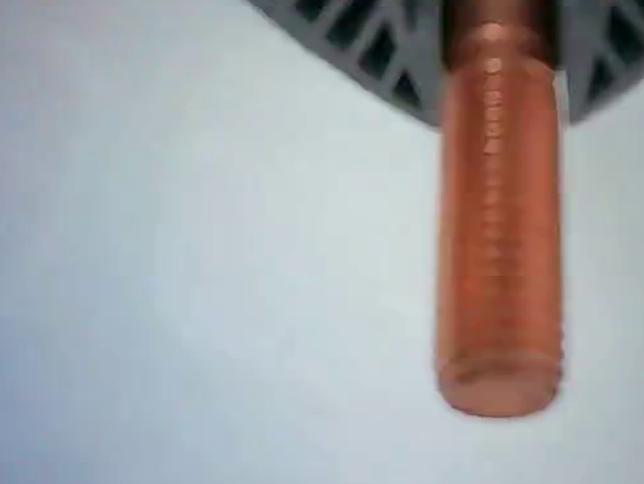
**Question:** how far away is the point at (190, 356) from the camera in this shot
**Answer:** around 0.252 m

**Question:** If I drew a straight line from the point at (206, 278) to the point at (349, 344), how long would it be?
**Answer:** around 0.063 m

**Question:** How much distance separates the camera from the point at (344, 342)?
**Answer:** around 0.234 m

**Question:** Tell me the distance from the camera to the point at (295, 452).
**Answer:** around 0.263 m

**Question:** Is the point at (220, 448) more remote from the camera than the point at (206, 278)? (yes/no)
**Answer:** yes

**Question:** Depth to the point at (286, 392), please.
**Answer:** around 0.250 m

